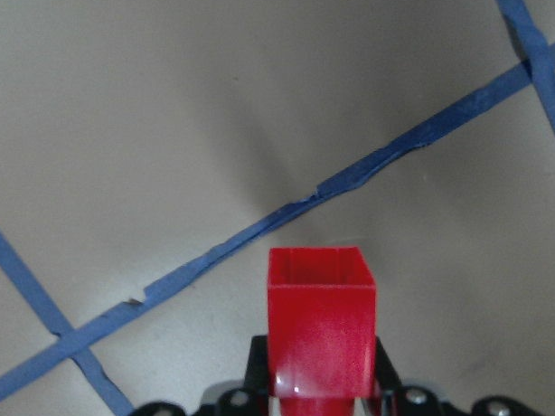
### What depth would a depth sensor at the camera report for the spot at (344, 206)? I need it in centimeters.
18.4

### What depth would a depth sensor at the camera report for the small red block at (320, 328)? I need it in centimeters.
12.1

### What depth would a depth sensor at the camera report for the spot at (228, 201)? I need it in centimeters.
18.2

